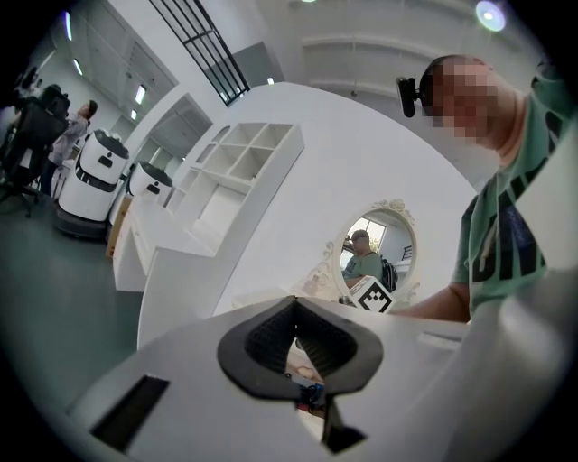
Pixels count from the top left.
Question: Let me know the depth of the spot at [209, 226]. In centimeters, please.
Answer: approximately 121.1 cm

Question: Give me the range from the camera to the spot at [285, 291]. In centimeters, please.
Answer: approximately 83.9 cm

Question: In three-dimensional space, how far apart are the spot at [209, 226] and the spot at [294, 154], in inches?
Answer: approximately 40.9 in

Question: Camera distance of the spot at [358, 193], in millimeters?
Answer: approximately 898 mm

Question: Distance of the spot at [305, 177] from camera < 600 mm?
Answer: nope

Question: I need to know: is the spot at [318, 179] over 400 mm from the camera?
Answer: yep

